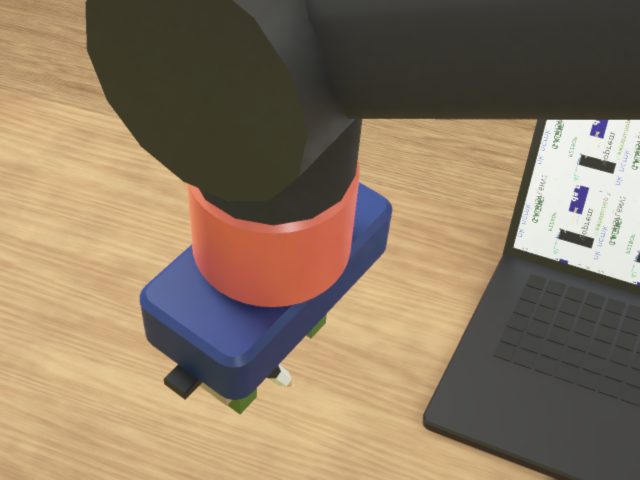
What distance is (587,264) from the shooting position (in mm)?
909

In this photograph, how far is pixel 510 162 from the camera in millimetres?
2272

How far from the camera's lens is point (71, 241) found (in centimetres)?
99.1

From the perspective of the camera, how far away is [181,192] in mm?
1041

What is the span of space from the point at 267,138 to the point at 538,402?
0.58m

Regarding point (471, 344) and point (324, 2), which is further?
point (471, 344)

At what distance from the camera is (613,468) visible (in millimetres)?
764

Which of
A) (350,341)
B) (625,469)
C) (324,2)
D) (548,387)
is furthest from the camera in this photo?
(350,341)

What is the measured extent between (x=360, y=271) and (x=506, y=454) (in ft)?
1.29

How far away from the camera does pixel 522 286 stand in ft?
2.98

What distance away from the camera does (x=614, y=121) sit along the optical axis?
868 mm

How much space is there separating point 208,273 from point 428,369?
490 mm

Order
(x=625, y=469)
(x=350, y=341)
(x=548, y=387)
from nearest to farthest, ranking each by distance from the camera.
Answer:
1. (x=625, y=469)
2. (x=548, y=387)
3. (x=350, y=341)

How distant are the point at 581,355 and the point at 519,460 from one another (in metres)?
0.12

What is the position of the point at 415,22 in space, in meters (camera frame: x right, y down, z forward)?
(0.026, -0.059, 0.257)

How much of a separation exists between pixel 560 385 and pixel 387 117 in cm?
58.3

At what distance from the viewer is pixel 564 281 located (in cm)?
91.2

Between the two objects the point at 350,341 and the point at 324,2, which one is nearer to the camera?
the point at 324,2

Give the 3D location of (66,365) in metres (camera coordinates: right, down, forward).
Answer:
(-0.233, 0.116, 0.873)

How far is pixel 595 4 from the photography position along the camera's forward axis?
0.743 ft

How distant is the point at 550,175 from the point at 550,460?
0.28 metres

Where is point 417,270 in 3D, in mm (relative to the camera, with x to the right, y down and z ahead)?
(97, 30, 945)
